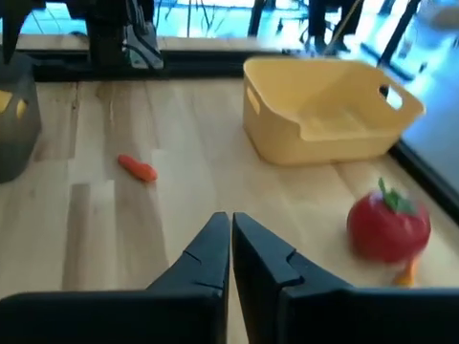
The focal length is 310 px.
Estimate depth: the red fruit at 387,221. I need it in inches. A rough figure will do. approx. 10 inches
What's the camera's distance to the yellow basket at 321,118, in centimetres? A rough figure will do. approx. 46 centimetres
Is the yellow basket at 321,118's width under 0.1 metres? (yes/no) no
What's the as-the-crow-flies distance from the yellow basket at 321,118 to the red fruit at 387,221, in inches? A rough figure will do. approx. 9 inches
